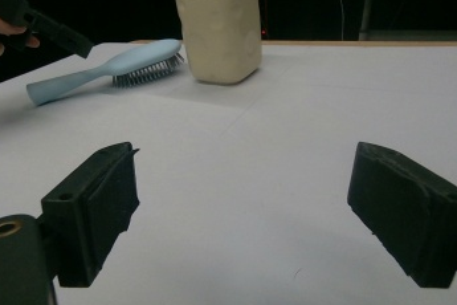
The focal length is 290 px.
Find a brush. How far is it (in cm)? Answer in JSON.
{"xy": [150, 61], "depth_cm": 39.7}
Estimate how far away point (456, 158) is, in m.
0.198
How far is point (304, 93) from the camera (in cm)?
31.7
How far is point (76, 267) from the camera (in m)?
0.069
